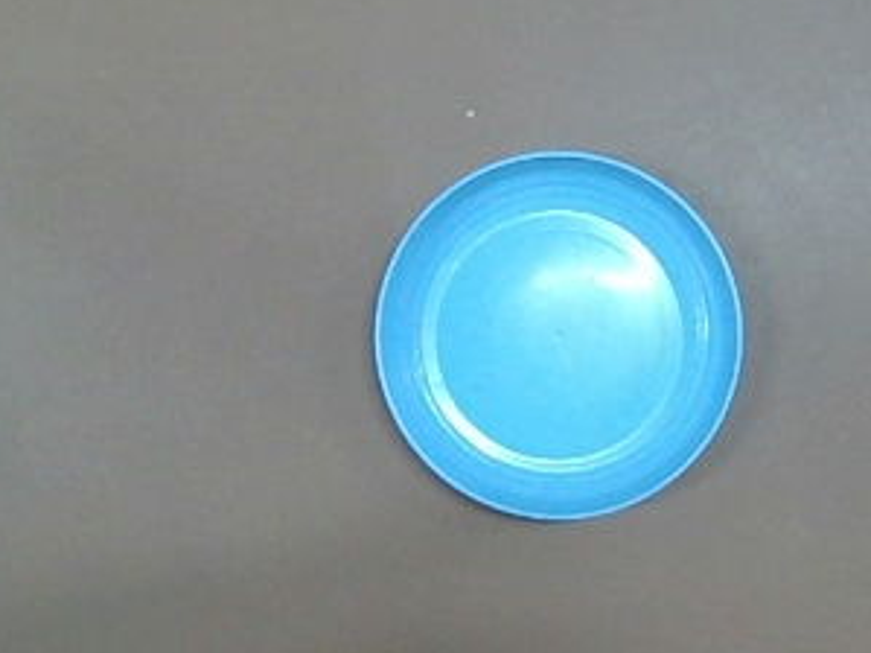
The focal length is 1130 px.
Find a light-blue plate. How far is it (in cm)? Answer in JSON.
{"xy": [557, 327], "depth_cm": 62.1}
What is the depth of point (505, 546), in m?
0.628
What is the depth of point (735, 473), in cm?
62.3
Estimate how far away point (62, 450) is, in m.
0.635
